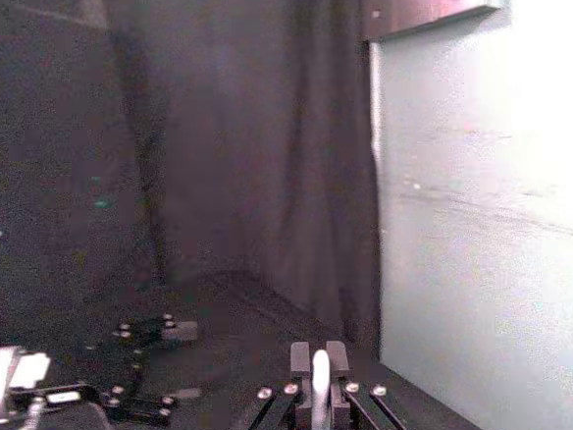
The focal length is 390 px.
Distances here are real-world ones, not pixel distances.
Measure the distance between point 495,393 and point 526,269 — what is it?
259mm

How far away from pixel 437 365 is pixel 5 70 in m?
0.97

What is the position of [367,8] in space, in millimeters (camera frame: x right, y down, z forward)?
(159, -408, 749)

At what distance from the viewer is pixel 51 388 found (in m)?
0.33

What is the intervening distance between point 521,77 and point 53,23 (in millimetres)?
754

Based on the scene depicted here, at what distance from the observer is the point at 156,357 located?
0.58 metres

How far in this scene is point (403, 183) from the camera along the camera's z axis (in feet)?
2.65

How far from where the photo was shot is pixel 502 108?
1.999 feet

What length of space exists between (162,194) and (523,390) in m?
0.76

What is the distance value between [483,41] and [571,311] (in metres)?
0.45

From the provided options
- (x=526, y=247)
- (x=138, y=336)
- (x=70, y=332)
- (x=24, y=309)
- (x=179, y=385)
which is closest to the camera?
(x=138, y=336)

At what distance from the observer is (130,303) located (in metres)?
0.75

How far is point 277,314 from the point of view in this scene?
681mm

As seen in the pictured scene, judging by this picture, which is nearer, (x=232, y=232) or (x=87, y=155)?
(x=87, y=155)

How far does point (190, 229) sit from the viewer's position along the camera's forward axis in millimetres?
828

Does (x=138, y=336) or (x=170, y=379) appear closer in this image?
(x=138, y=336)

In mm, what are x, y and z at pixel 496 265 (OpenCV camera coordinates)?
(367, 88, 666)

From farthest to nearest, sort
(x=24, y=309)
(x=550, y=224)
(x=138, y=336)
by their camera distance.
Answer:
(x=24, y=309)
(x=550, y=224)
(x=138, y=336)

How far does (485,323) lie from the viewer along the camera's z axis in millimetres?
707

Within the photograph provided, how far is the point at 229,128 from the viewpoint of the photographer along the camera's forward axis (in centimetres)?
79.2

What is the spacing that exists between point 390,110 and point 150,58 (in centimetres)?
48.2

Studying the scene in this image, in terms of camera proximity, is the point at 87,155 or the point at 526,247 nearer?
the point at 526,247

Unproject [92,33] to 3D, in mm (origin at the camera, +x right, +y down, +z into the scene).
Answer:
(-334, -312, 658)
